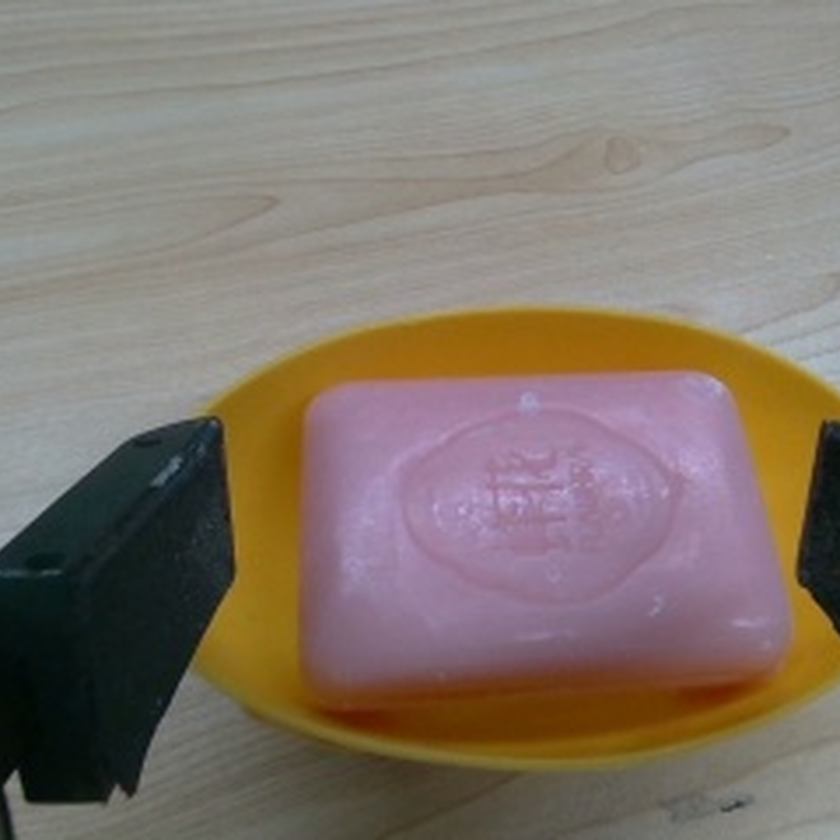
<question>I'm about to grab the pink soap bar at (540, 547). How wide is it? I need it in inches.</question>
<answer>Approx. 2.0 in.</answer>
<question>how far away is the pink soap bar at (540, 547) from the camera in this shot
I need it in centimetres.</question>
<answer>Approx. 11.8 cm.</answer>
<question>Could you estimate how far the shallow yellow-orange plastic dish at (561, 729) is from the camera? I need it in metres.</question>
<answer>Approx. 0.116 m.</answer>
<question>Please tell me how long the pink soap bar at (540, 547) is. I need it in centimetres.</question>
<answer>Approx. 7.4 cm.</answer>
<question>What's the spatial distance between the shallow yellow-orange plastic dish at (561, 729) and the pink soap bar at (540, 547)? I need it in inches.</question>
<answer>Approx. 1.1 in.</answer>
